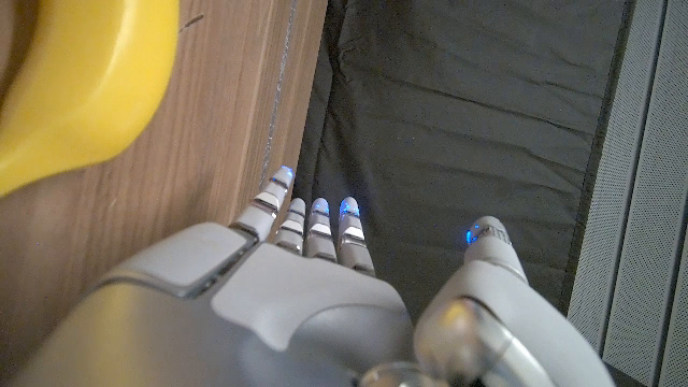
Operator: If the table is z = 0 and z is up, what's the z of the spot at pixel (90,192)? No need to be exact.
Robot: About 0.00 metres
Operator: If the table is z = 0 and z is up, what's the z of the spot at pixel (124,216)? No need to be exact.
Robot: About 0.00 metres
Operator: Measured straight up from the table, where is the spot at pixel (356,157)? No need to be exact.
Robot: About 0.14 metres
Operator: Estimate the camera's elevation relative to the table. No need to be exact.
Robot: About 0.11 metres
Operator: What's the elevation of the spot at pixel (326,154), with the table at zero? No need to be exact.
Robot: About 0.06 metres
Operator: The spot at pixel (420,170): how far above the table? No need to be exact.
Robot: About 0.32 metres
